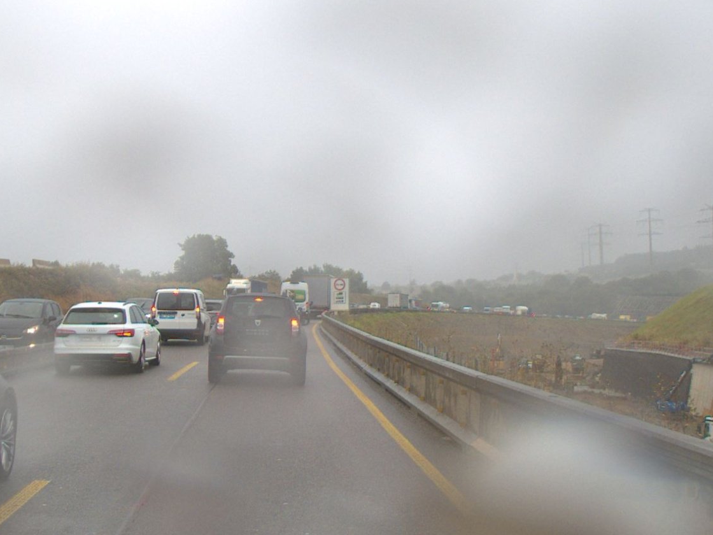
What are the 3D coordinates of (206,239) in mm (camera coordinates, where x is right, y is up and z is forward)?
(-2635, 478, 17981)

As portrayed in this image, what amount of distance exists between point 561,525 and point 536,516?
0.67m

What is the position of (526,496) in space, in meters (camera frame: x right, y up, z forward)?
(1.36, -1.75, 8.34)

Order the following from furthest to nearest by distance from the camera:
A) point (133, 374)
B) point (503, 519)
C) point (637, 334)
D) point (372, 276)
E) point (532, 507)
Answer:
point (372, 276) → point (133, 374) → point (532, 507) → point (503, 519) → point (637, 334)

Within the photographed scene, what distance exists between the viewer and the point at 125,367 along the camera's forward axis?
19819 mm

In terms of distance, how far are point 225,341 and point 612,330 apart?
11764 mm

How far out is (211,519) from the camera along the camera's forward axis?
23.4 feet

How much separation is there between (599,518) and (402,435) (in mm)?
5385

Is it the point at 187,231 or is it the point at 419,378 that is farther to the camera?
the point at 187,231

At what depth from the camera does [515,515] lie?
757cm

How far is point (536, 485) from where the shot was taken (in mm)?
8173

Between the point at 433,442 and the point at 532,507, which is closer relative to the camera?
the point at 532,507

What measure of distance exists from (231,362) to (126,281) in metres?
3.28

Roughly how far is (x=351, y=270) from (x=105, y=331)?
45188 millimetres

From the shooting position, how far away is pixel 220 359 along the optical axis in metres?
17.9

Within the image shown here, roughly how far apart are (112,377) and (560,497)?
13645 mm

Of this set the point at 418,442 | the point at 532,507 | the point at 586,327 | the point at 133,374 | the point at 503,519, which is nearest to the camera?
the point at 503,519

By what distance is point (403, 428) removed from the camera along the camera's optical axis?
1284 cm

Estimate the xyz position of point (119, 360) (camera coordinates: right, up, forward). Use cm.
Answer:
(-462, -172, 1974)

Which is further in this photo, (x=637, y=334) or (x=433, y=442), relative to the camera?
(x=433, y=442)

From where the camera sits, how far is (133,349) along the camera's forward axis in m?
19.8

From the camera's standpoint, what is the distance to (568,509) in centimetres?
741

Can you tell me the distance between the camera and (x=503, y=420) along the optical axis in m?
9.83
